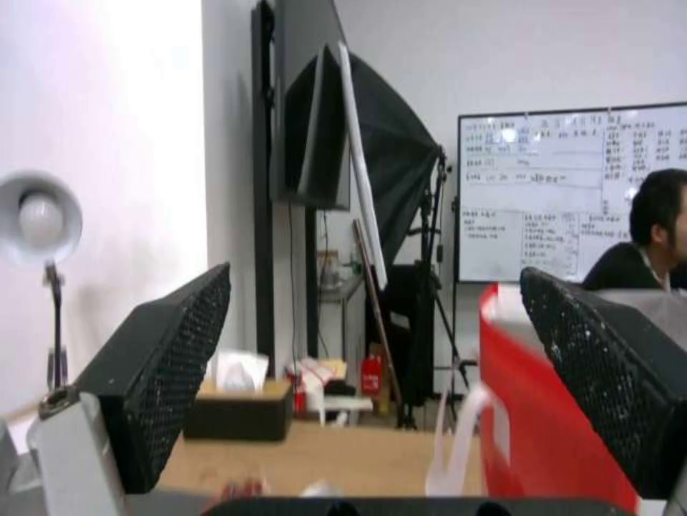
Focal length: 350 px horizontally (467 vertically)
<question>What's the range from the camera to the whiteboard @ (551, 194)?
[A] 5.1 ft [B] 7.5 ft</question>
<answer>[B] 7.5 ft</answer>
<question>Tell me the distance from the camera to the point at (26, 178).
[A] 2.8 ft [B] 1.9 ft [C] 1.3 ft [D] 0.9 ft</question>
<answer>[B] 1.9 ft</answer>
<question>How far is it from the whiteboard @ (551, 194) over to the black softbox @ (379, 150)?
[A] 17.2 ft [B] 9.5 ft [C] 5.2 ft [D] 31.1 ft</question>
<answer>[C] 5.2 ft</answer>
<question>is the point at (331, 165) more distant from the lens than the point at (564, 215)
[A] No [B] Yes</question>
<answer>[A] No</answer>
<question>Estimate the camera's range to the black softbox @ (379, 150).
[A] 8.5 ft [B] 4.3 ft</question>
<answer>[B] 4.3 ft</answer>
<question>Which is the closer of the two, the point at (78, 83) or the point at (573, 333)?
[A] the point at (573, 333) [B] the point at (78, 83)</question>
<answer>[A] the point at (573, 333)</answer>
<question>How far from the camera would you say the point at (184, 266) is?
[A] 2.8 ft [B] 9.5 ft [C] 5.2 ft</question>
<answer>[A] 2.8 ft</answer>
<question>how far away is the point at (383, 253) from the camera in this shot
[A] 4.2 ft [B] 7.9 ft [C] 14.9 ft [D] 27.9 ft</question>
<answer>[A] 4.2 ft</answer>
